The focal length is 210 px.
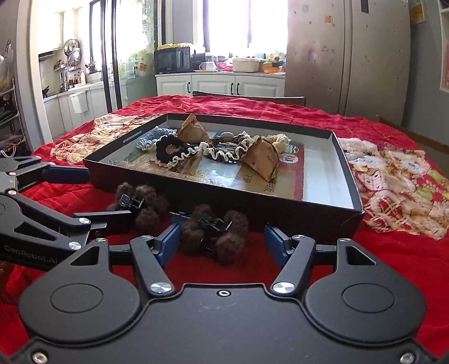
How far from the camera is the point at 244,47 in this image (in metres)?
1.958

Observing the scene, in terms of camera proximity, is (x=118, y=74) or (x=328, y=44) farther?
(x=118, y=74)

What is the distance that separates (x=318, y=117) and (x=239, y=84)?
4.588 feet

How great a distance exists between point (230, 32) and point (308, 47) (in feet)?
4.050

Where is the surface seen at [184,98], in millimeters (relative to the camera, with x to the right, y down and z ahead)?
(-127, -257, 645)

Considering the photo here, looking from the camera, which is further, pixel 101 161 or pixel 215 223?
pixel 101 161

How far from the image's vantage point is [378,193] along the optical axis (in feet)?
0.711

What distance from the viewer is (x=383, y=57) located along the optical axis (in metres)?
0.895

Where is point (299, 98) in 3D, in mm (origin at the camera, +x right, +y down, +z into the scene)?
(278, -282, 685)

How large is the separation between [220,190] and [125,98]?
208.7 cm

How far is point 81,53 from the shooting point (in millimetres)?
2655

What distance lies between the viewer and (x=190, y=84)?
1900mm

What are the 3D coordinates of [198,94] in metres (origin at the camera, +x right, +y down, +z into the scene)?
(-0.101, -0.337, 0.805)

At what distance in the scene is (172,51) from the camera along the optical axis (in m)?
1.796

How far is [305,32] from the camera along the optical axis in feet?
3.414

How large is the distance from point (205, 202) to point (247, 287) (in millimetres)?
129

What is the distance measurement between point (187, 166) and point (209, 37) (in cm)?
237.1

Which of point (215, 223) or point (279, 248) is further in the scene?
point (215, 223)

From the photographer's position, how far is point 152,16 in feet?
5.811

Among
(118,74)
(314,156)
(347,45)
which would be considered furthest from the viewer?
(118,74)

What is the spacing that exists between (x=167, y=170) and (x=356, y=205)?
225 millimetres

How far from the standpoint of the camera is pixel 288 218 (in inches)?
6.49

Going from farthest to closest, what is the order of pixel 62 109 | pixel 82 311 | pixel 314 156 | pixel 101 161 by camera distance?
pixel 62 109 > pixel 314 156 > pixel 101 161 > pixel 82 311
